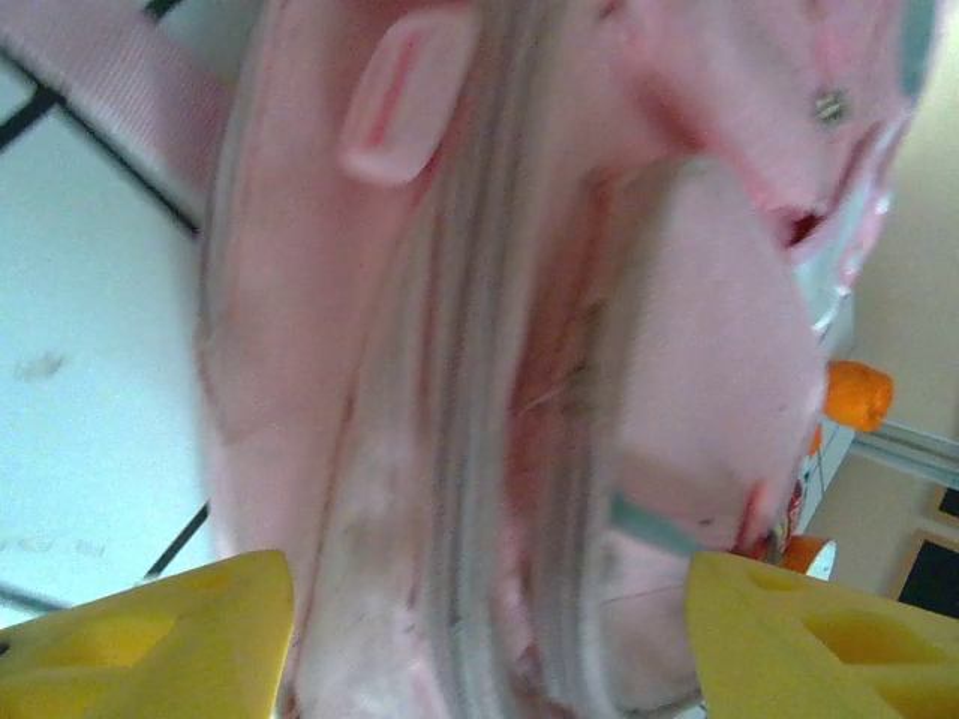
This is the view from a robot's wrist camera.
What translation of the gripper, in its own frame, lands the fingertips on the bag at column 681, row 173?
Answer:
Right: 46 mm, then up: 51 mm, then forward: 74 mm
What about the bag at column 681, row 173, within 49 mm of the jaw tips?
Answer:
Nope
